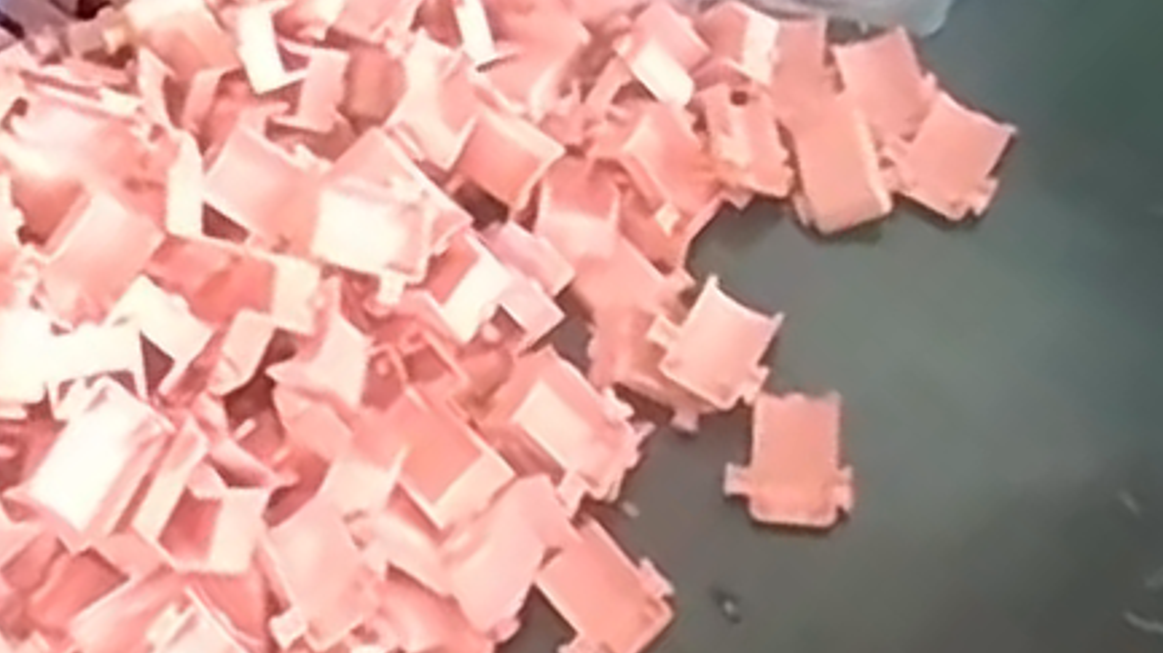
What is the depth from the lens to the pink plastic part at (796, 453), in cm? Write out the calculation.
Edges: (788, 393), (788, 529)
True size parallel to the image plane: about 3.3 cm
Size in the image = 529 - 393 = 136 px
Focal length: about 1630 px
Distance from the camera = focal length * true size / size in the image = 1630 * 3.3 / 136 = 39.6 cm
